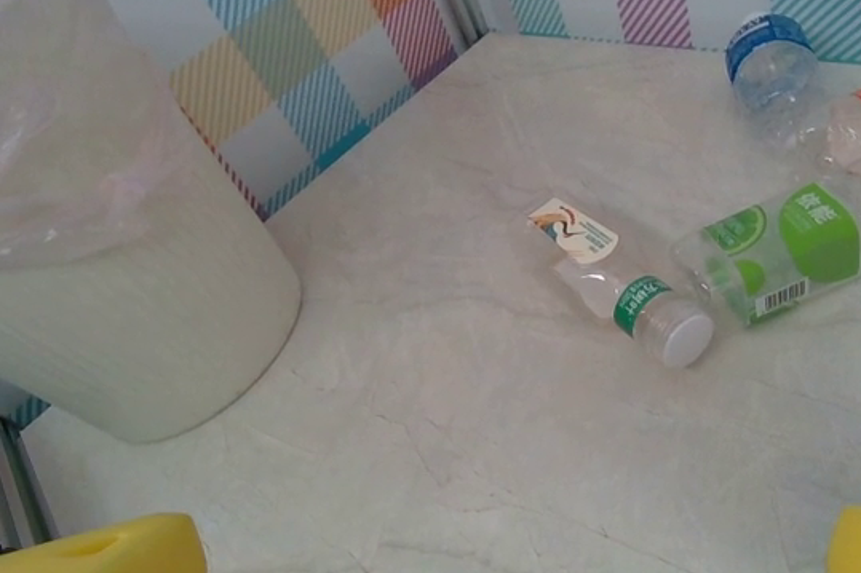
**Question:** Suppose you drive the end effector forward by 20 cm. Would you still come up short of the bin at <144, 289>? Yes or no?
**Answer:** Yes.

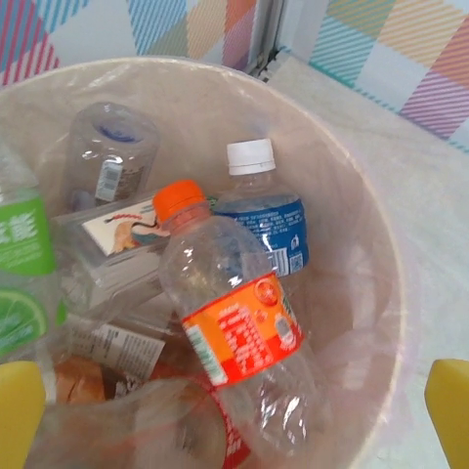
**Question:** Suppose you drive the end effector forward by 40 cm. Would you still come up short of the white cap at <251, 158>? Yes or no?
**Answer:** No.

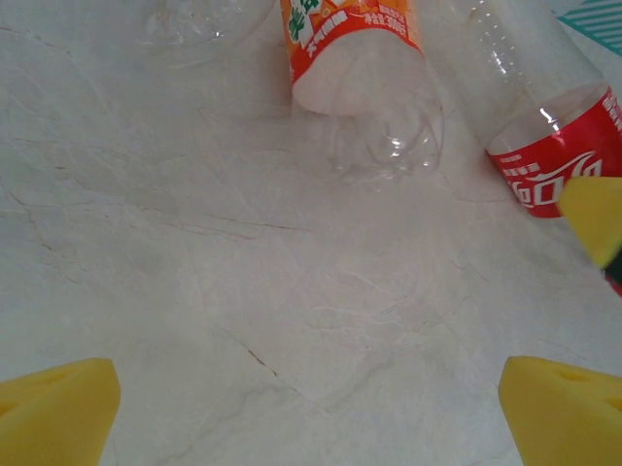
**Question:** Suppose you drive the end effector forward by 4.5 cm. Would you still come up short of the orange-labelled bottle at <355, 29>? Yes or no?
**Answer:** Yes.

